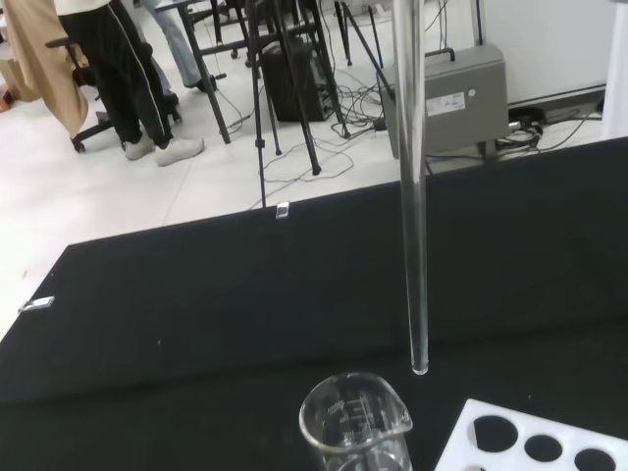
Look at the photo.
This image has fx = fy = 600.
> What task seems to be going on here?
A robot or hand-held gripper seems to be handling a glass rod or tube near a beaker, as in a lab task.
> Could you check which is nearer to the camera, the spot at (133, 279) or the spot at (509, 84)?
the spot at (133, 279)
> Hey, which is nearer the camera, the spot at (477, 392) or the rack at (530, 437)?
the rack at (530, 437)
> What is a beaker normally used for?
Holding, mixing and pouring liquids.
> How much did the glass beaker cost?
Can't tell from the photo.
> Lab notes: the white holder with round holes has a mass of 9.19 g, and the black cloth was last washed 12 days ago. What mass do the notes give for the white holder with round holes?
The notes give its mass as 9.19 g.
